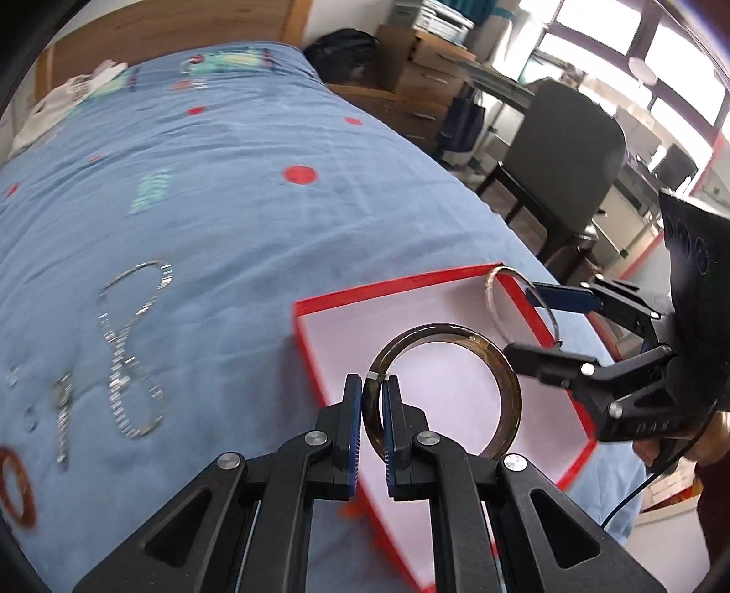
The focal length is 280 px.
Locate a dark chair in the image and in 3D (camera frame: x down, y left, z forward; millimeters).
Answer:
[565, 160], at (-485, -627, 647)

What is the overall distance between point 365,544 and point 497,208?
1.81 m

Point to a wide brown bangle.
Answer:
(506, 378)

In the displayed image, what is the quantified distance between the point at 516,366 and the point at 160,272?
0.27 m

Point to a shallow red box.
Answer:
(388, 289)

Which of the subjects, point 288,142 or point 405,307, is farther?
point 288,142

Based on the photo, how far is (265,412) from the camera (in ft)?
0.52

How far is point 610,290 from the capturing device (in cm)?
15.3

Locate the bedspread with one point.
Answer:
(228, 182)

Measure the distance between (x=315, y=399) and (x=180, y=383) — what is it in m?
0.09

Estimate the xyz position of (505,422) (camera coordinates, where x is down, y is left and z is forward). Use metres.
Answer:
(0.053, -0.065, 0.117)

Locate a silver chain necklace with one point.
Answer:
(118, 356)

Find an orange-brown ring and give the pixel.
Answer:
(16, 488)

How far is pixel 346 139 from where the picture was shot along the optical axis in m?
0.43

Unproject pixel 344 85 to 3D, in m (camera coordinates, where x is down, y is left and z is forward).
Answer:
(-1.117, 0.130, 1.057)

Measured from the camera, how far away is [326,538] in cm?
12.4

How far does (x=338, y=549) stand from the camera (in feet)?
0.40

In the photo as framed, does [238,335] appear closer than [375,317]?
Yes

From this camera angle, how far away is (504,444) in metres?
0.11

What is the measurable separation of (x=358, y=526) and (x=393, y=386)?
104 millimetres

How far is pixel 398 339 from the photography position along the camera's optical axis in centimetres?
12.8

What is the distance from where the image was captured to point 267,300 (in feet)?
0.68

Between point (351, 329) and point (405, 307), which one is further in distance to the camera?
point (405, 307)
